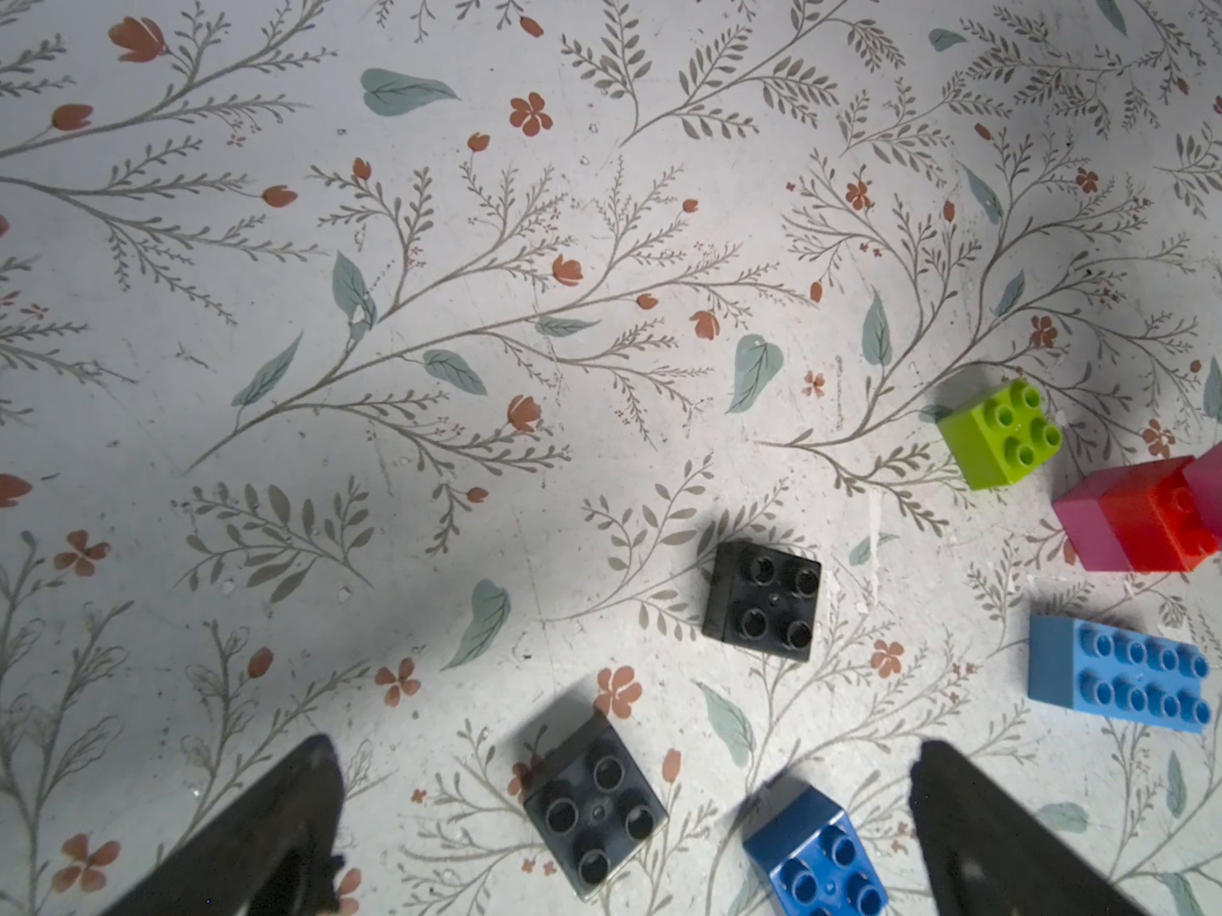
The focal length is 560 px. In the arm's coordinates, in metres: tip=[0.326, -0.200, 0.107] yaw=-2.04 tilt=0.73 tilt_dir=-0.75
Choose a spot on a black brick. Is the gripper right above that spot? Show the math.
Black brick: at (593, 803)
Where the gripper would land: (573, 684)
Error right in the picture ≈ 0.004 m
Error up in the picture ≈ -0.027 m
Picture right, in the arm's axes = (cos(yaw), sin(yaw)) = (cos(-2.04), sin(-2.04)) = (-0.452, -0.892)
Picture up, in the arm's axes = (-sin(yaw), cos(yaw)) = (0.892, -0.452)
Move = error right · picture right + error up · picture up = 0.004 · (-0.452, -0.892) + (-0.027) · (0.892, -0.452) = (-0.026, 0.009) m
Goal = tip + move = (0.326, -0.200) + (-0.026, 0.009) = (0.300, -0.191) m
Distance to move = √((-0.026)² + 0.009²) = 0.028 m
Lined up (within 0.02 m)? 0.028 ≥ 0.02, so no
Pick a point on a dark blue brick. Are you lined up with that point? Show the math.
Dark blue brick: at (819, 870)
Where the gripper would land: (573, 684)
Error right in the picture ≈ 0.075 m
Error up in the picture ≈ -0.051 m
Picture right, in the arm's axes = (cos(yaw), sin(yaw)) = (cos(-2.04), sin(-2.04)) = (-0.452, -0.892)
Picture up, in the arm's axes = (-sin(yaw), cos(yaw)) = (0.892, -0.452)
Move = error right · picture right + error up · picture up = 0.075 · (-0.452, -0.892) + (-0.051) · (0.892, -0.452) = (-0.079, -0.044) m
Goal = tip + move = (0.326, -0.200) + (-0.079, -0.044) = (0.247, -0.244) m
Distance to move = √((-0.079)² + (-0.044)²) = 0.090 m
Lined up (within 0.02 m)? 0.090 ≥ 0.02, so no
